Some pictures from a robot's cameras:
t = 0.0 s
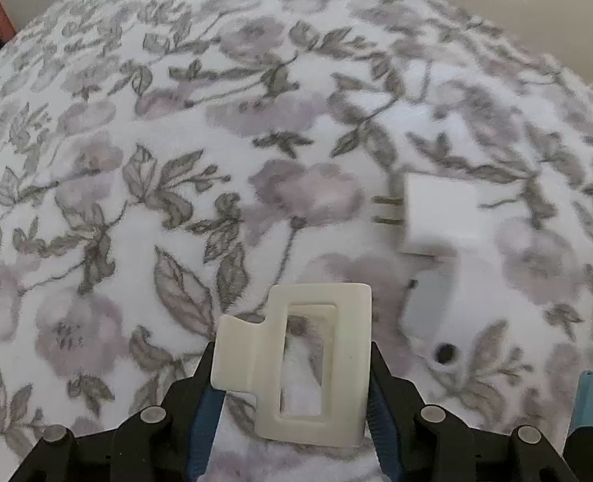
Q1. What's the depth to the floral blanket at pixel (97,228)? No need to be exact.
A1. The depth is 19 cm.

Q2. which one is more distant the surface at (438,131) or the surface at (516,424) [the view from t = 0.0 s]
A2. The surface at (438,131) lies farther out.

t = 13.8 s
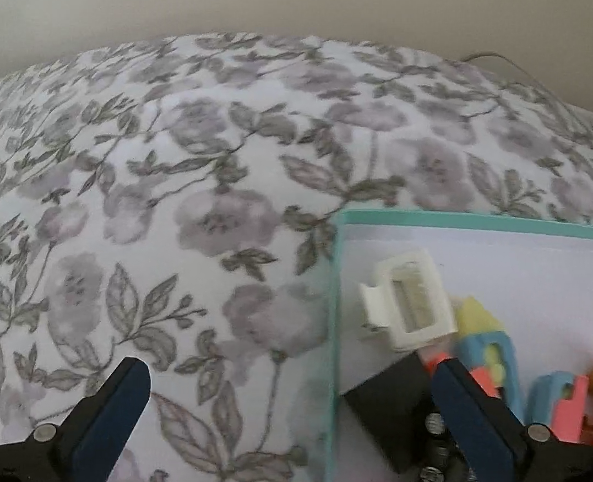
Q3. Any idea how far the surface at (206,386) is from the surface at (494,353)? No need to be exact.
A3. Just about 17 cm.

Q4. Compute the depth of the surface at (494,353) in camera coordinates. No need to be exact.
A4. The depth is 16 cm.

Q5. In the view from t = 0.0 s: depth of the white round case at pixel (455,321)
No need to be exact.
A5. Roughly 17 cm.

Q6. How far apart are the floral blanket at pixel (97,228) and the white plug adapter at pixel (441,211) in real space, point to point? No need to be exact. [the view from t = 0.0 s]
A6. The distance is about 21 cm.

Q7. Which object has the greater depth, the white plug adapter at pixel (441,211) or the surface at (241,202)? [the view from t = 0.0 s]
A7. The surface at (241,202), it's more distant.

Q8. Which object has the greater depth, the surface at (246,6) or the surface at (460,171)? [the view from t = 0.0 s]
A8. My answer is the surface at (246,6).

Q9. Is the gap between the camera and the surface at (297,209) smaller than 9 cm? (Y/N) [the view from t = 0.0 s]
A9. N

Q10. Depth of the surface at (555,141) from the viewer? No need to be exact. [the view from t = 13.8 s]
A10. Its depth is about 27 cm.

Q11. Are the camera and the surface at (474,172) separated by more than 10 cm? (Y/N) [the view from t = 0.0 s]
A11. Y

